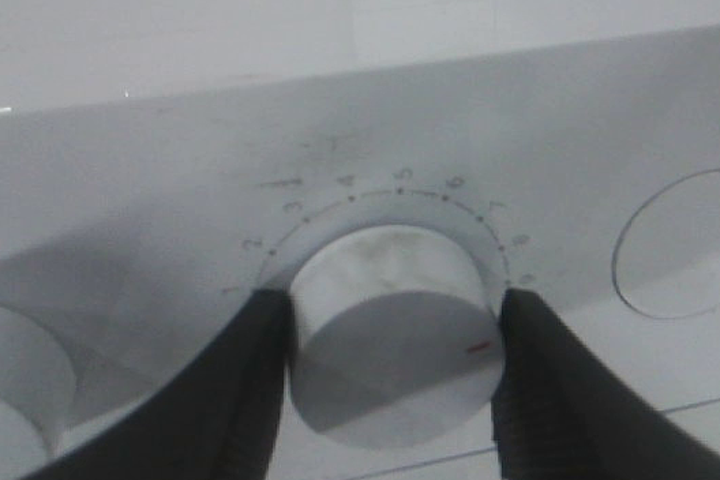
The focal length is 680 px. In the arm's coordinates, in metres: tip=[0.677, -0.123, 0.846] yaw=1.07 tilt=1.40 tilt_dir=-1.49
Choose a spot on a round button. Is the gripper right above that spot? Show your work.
Round button: at (698, 243)
Spot straight below the gripper: (392, 348)
Gap right in the picture ~ -0.009 m, after correcting for the viewing angle (in raw pixels, the point is right of the landing spot)
Gap up in the picture ~ 0.002 m
Picture right, in the arm's axes = (cos(yaw), sin(yaw)) = (cos(1.07), sin(1.07)) = (0.480, 0.877)
Picture up, in the arm's axes = (-sin(yaw), cos(yaw)) = (-0.877, 0.480)
Move = gap right * picture right + gap up * picture up = -0.009 * (0.480, 0.877) + 0.002 * (-0.877, 0.480) = (-0.006, -0.007) m
New position = tip + move = (0.677, -0.123) + (-0.006, -0.007) = (0.671, -0.130) m
Distance to move = sqrt((-0.006)**2 + (-0.007)**2) = 0.009 m
Lined up (within 0.02 m)? 0.009 < 0.02, so yes
